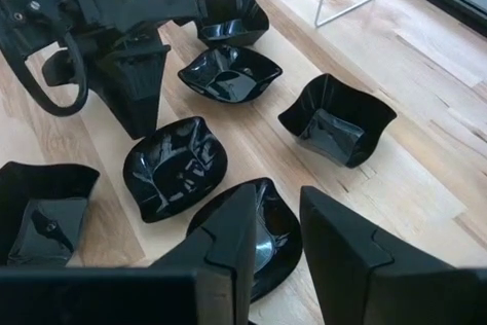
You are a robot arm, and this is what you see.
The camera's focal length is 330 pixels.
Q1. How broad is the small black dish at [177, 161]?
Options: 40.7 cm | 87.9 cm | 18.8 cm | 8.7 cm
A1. 8.7 cm

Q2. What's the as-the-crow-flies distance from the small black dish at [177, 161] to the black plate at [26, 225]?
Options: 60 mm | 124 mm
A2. 124 mm

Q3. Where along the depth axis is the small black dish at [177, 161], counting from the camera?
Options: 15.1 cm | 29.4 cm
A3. 29.4 cm

